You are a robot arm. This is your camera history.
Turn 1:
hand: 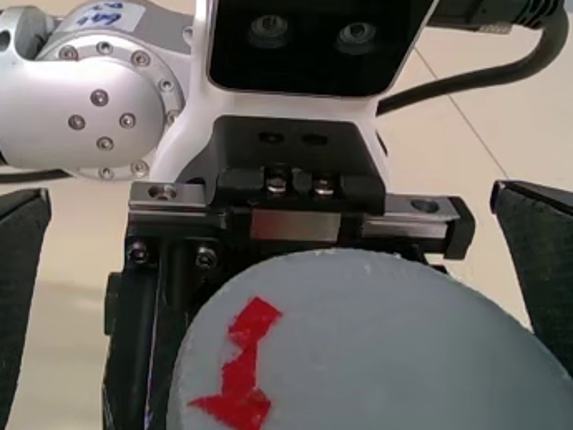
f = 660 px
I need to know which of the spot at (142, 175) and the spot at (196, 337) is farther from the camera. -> the spot at (142, 175)
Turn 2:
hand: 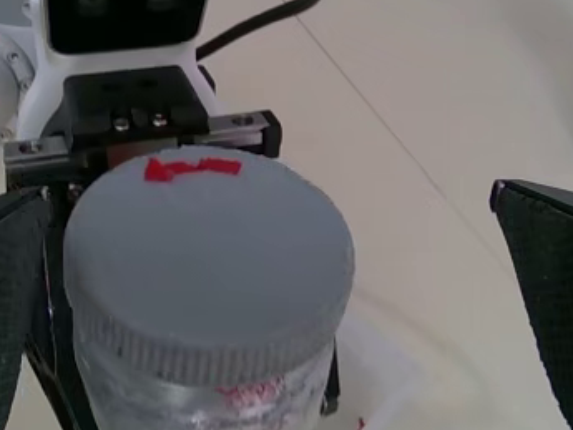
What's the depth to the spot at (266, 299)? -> 10 centimetres
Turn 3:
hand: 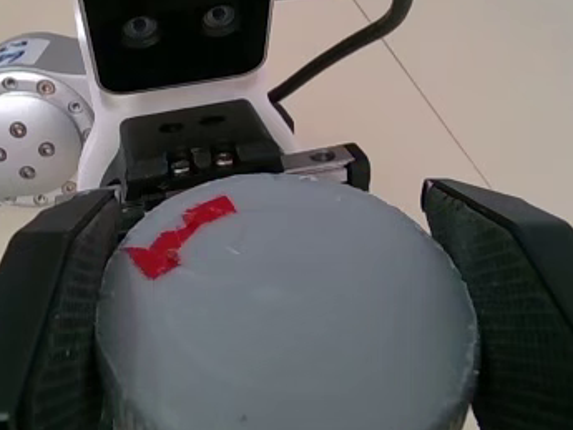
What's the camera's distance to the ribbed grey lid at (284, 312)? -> 8 centimetres
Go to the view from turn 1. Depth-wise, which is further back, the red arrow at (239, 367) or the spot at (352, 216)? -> the spot at (352, 216)
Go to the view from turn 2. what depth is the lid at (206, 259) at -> 11 centimetres
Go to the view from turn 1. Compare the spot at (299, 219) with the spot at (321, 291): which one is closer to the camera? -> the spot at (321, 291)
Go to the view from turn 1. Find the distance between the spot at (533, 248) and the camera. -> 10 centimetres
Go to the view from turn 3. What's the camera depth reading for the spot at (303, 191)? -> 10 centimetres
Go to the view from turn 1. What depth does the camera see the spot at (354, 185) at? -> 14 centimetres
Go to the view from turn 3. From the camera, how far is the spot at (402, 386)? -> 8 centimetres
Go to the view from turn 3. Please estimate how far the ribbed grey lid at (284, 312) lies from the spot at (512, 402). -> 3 centimetres
